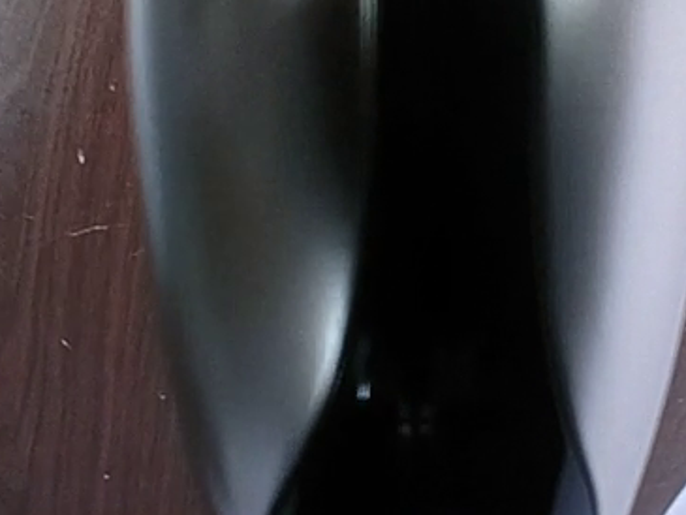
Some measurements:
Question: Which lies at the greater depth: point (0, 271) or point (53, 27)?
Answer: Point (0, 271)

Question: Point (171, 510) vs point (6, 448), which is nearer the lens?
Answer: Point (6, 448)

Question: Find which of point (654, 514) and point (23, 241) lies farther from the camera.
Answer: Point (654, 514)

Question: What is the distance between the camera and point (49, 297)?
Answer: 0.263 metres

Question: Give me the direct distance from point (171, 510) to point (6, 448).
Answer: 0.106 metres

